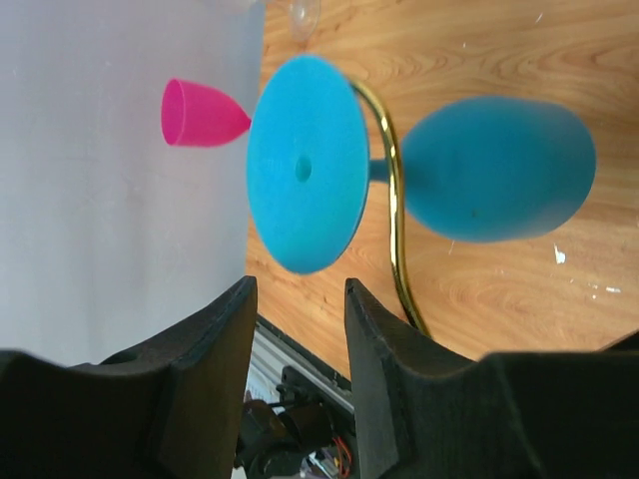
Q: How much deeper does the point at (450, 287) sit in the image than the point at (369, 301)? [millimeters] Just the number.
A: 269
Q: Verify: the point at (199, 136) has smaller depth from the camera than the point at (460, 435). (Y/N)
A: N
Q: What is the depth value of the point at (100, 67)? [millimeters] Just the number.
A: 536
Q: Is it the point at (249, 428) or the point at (103, 357) that's closer to the camera?
A: point at (249, 428)
Q: How much distance lies between the point at (460, 435) and the point at (450, 287), point to point? [millimeters] Just the number.
A: 363
Q: Now find how far the point at (103, 357) is from the point at (199, 136). [millimeters] Just the number.
A: 410
